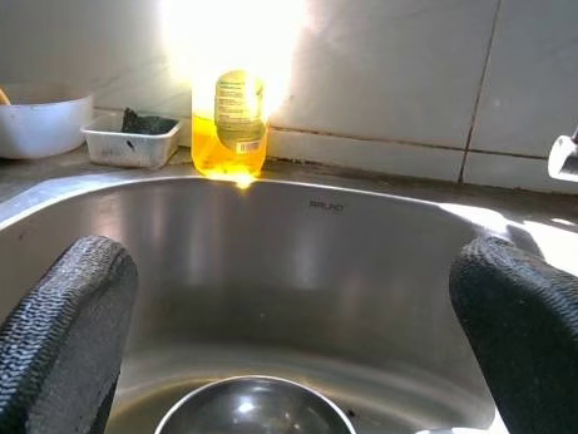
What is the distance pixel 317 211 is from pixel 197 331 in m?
0.162

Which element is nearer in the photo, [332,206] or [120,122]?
[332,206]

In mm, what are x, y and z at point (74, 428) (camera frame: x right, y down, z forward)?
(-29, 29, 67)

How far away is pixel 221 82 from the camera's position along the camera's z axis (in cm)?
42.6

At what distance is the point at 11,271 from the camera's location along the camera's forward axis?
337 millimetres

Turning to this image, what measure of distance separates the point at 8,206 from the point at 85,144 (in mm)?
155

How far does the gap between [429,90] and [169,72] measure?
0.254 meters

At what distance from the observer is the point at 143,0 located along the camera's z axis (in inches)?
19.22

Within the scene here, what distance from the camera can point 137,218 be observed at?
43.7 centimetres

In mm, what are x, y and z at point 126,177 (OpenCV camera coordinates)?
(-145, -35, 442)

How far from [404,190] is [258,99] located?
0.156 m

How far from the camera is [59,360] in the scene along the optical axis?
6.2 cm

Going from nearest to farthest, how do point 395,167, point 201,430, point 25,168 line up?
point 201,430 → point 25,168 → point 395,167

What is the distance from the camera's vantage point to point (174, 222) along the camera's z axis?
1.501ft

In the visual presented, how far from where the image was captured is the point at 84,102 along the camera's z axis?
18.44 inches

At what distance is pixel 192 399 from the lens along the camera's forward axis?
40.3 centimetres

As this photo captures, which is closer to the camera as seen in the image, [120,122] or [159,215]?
[159,215]

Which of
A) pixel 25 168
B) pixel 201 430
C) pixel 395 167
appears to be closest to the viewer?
pixel 201 430

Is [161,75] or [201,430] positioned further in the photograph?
[161,75]

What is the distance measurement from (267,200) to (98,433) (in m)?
0.396

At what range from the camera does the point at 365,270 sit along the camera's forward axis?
475 mm

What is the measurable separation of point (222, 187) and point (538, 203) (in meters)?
0.282

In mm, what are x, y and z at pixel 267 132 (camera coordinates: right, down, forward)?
(-22, -85, 510)
